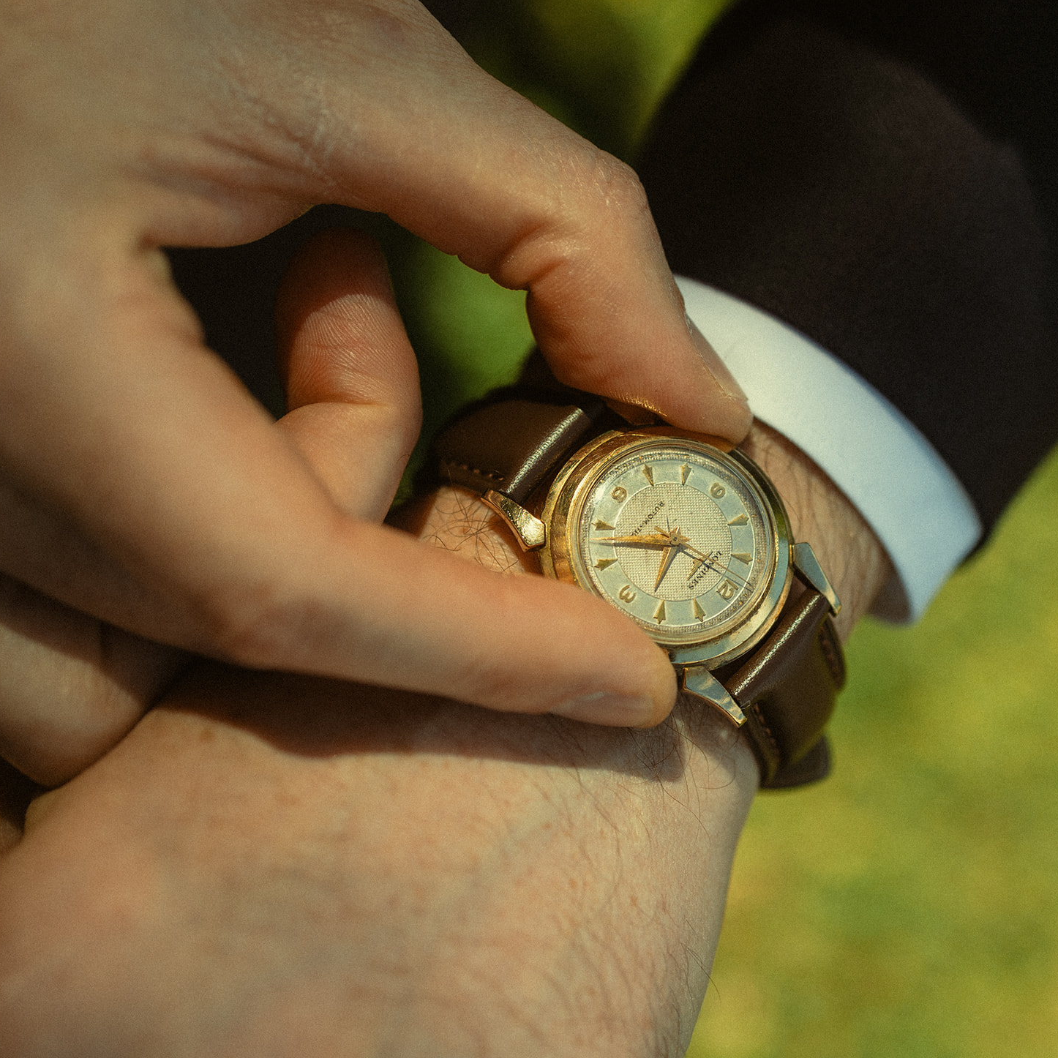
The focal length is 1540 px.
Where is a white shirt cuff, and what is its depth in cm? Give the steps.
Location: (847, 443)
Edges: (685, 277), (955, 568)
Size in pixels = √((955 - 685)² + (568 - 277)²) = 397 px
True size ≈ 5.6 cm
Distance from the camera = focal length · true size / size in pixels = 1540 · 5.6 / 397 = 21.7 cm
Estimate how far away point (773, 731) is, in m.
0.21
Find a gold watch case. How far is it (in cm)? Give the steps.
Location: (672, 540)
Edges: (565, 464), (778, 614)
Size in pixels = √((778 - 565)² + (614 - 464)²) = 261 px
True size ≈ 3.3 cm
Distance from the camera = focal length · true size / size in pixels = 1540 · 3.3 / 261 = 19.5 cm
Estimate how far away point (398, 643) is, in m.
0.16
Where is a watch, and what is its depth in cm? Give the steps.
Location: (668, 554)
Edges: (492, 394), (833, 706)
Size in pixels = √((833 - 492)² + (706 - 394)²) = 462 px
True size ≈ 6.0 cm
Distance from the camera = focal length · true size / size in pixels = 1540 · 6.0 / 462 = 20.0 cm
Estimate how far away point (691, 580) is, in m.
0.20
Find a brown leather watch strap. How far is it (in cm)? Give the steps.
Location: (752, 681)
Edges: (475, 404), (830, 759)
Size in pixels = √((830 - 475)² + (759 - 404)²) = 502 px
True size ≈ 6.6 cm
Distance from the camera = focal length · true size / size in pixels = 1540 · 6.6 / 502 = 20.2 cm
